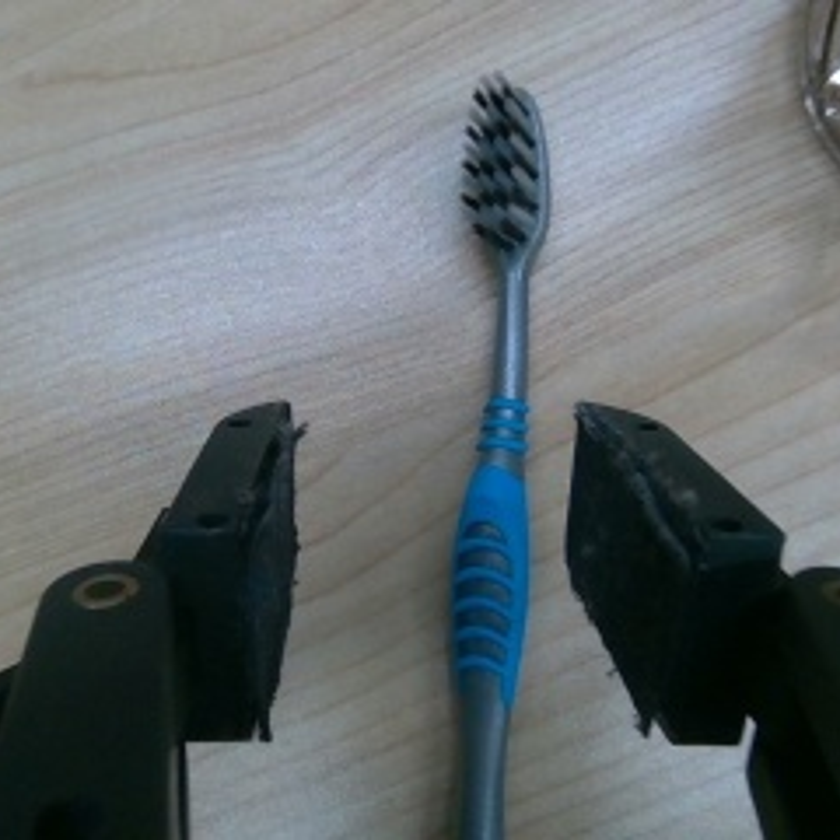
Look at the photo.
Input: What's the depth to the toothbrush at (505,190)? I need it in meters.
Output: Looks like 0.127 meters.
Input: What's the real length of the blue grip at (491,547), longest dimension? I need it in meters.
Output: Estimated 0.033 meters.
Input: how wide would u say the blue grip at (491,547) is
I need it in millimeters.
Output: My estimate is 12 millimeters.
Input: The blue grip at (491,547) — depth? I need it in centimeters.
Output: Maybe 12.4 centimeters.
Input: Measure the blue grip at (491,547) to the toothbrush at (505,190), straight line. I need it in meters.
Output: Looks like 0.059 meters.
